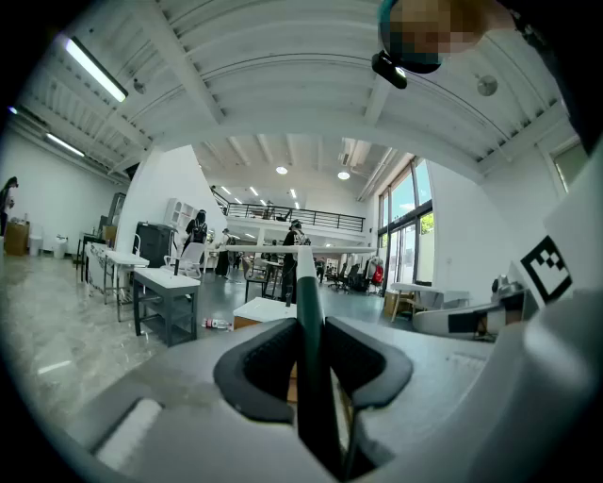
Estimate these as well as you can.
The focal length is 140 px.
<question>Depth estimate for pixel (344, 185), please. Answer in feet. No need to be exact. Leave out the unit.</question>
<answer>22</answer>
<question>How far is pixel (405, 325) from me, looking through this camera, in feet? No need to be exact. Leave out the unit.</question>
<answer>6</answer>
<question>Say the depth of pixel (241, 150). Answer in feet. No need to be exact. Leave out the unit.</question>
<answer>19</answer>
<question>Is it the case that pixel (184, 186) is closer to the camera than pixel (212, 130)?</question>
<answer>No.</answer>
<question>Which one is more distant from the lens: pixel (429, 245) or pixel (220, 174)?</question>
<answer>pixel (220, 174)</answer>
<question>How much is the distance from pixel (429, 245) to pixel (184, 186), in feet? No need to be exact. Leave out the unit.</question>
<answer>21</answer>
